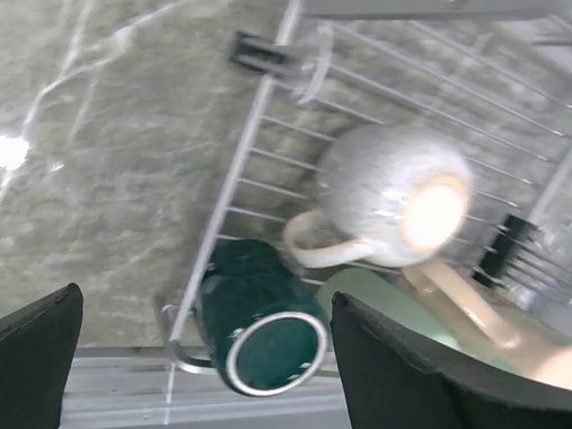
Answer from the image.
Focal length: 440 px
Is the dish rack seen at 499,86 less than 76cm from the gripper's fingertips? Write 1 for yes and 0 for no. 1
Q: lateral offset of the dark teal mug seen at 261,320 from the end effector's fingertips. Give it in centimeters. For the dark teal mug seen at 261,320: 2.9cm right.
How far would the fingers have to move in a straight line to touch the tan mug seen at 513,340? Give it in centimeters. Estimated at 27.3cm.
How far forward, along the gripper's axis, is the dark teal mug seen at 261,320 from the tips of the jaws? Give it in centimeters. About 5.8cm along the axis.
